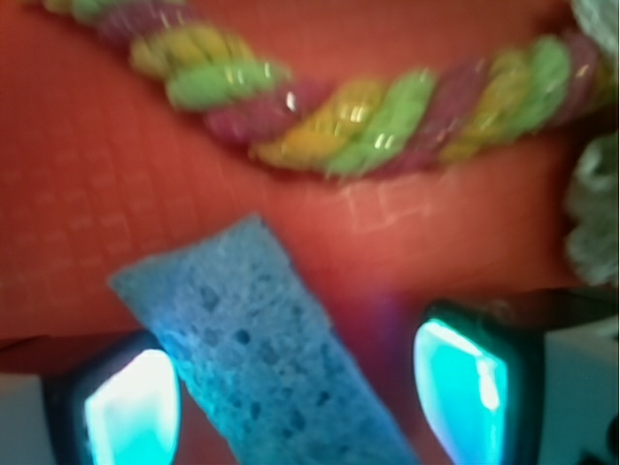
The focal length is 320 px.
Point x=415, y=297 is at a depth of 0.071m.
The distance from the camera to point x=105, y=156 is 0.070m.
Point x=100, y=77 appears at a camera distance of 0.070m.
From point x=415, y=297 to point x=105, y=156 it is 0.077m.
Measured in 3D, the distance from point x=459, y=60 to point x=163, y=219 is 0.076m.
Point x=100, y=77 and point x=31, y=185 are 0.030m apart.
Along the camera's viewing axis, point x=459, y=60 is 0.070m out.
